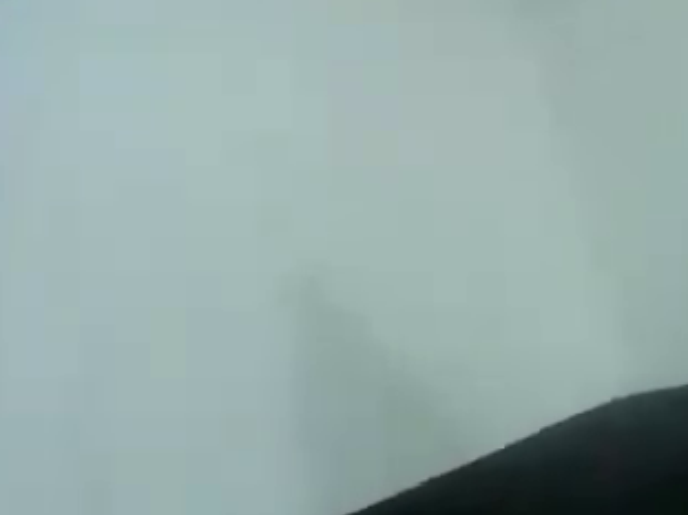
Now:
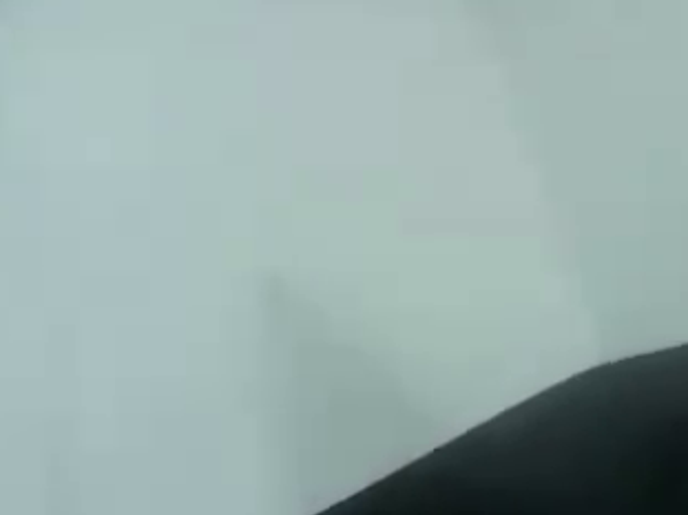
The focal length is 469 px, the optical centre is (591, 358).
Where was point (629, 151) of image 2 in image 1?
[675, 184]
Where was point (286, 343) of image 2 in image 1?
[323, 346]
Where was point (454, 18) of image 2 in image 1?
[508, 38]
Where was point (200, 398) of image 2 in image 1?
[231, 391]
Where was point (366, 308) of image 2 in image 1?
[405, 319]
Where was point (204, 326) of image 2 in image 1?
[242, 320]
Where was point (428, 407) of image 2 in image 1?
[458, 423]
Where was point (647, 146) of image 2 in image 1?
out of view
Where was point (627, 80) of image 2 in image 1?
[676, 113]
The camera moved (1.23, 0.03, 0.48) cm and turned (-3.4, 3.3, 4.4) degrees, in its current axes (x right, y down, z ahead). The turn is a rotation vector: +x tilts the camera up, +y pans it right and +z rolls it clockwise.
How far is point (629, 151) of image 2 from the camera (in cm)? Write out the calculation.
Match in image 1: (675, 184)
Lens distortion: too large to triangulate
Depth ~ 78.9 cm
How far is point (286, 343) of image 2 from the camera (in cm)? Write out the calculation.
Match in image 1: (323, 346)
Lens distortion: too large to triangulate
Depth ~ 49.3 cm
